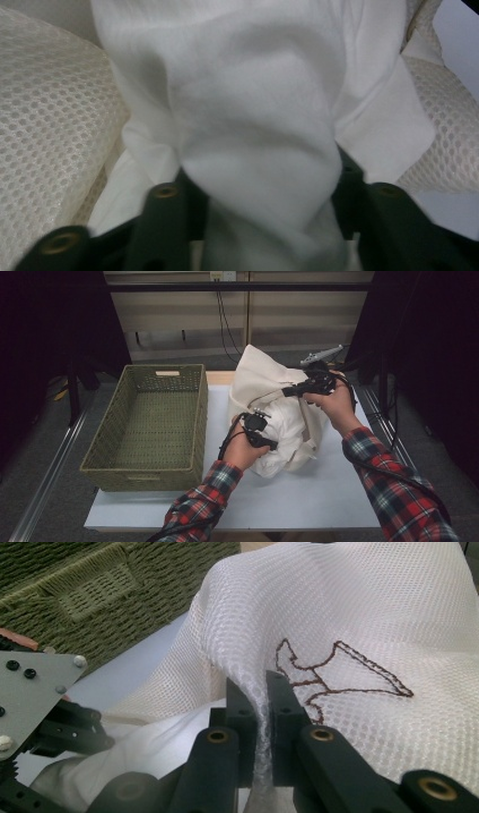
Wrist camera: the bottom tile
**What is the Euclidean distance between pixel (145,618) and pixel (329,587)? I need it in inches.**
8.9 inches

**What's the camera's distance to pixel (151,631)? I need it in inches.**
13.8 inches

**Say which is nearer to the lens: pixel (307,642) or pixel (145,618).**
pixel (307,642)

**Tell me the distance from the camera to pixel (277,553). I need it in inches.**
7.2 inches

**From where this photo was taken, how far away is pixel (9,787)? I need it in inches.**
5.2 inches

**Along the viewing direction, how far away is pixel (329,587)? I need it in inches.**
8.0 inches

**Checking: how far is pixel (407,561) from my camera right now? I need it in inches.**
8.5 inches

**How distant is pixel (9,787) from pixel (407,561)? I need it in inches.**
12.0 inches

